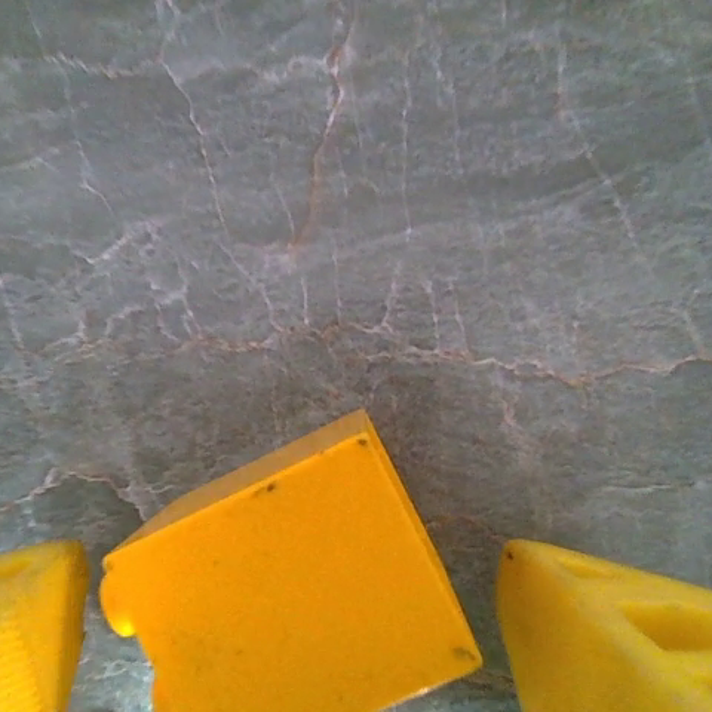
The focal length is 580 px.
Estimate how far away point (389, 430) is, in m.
0.101
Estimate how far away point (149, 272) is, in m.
0.106
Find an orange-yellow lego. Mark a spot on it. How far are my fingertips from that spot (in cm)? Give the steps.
Where the fingertips would meet: pixel (293, 569), depth ≈ 9.3 cm
Orange-yellow lego: pixel (287, 586), depth ≈ 7.1 cm
Forward = object depth - fingertip depth = 7.1 - 9.3 = -2.2 cm
Right of the fingertips ≈ -0.1 cm
Down from the fingertips ≈ -0.6 cm
Straight-line distance = sqrt(forward^2 + right^2 + down^2) = sqrt((-2.2)^2 + (-0.1)^2 + (-0.6)^2) = 2.3 cm
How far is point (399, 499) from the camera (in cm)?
7.0
